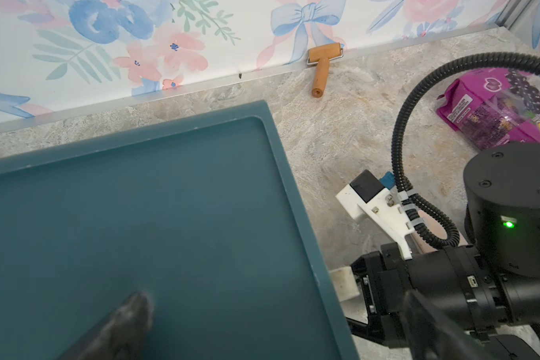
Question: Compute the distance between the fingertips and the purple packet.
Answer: 42.8 centimeters

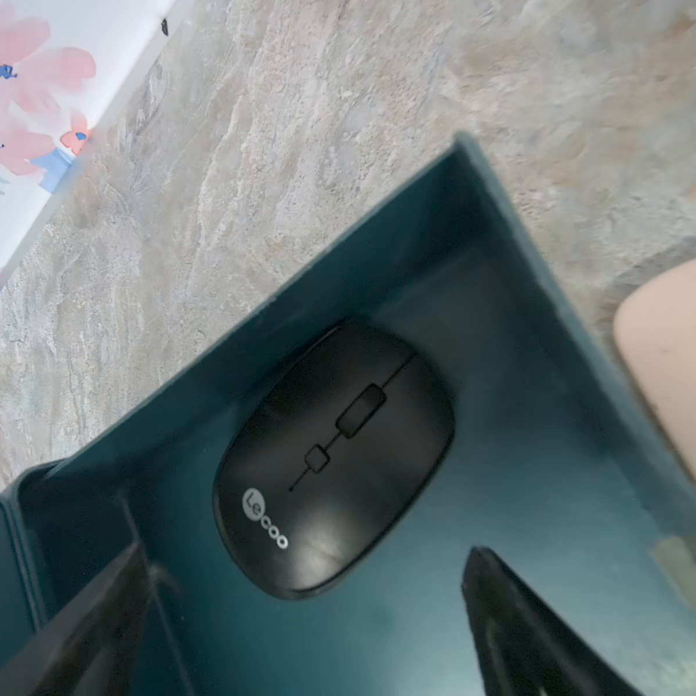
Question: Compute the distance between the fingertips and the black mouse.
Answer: 3.8 centimeters

